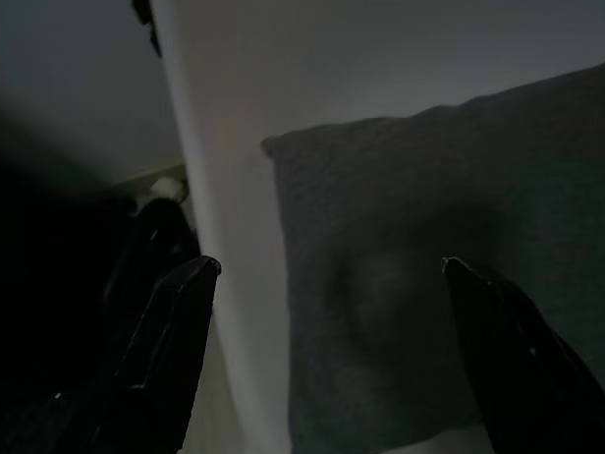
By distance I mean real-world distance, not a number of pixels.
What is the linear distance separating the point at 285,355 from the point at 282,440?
0.197ft

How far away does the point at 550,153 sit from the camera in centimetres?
30.6

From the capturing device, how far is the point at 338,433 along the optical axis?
277mm

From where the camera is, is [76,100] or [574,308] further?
[76,100]

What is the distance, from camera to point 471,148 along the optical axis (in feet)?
1.04

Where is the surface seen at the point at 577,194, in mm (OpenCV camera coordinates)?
(201, -24, 292)

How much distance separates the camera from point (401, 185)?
313 millimetres

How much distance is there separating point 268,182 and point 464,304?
265 millimetres

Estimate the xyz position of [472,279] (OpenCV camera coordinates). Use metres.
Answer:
(0.041, 0.013, 0.097)

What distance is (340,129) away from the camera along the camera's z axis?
346 millimetres

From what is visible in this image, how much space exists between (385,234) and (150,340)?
0.25 m

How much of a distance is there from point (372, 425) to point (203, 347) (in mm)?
219

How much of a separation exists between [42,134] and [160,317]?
0.94m

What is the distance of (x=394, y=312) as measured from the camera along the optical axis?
0.29m

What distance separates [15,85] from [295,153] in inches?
29.03

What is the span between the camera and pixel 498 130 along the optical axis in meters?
0.32

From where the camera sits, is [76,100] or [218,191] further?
[76,100]

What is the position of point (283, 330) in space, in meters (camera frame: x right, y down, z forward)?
(-0.015, 0.081, 0.315)

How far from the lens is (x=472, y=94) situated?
1.161ft

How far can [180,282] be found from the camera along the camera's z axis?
90 mm

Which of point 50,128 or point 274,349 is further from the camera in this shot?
point 50,128
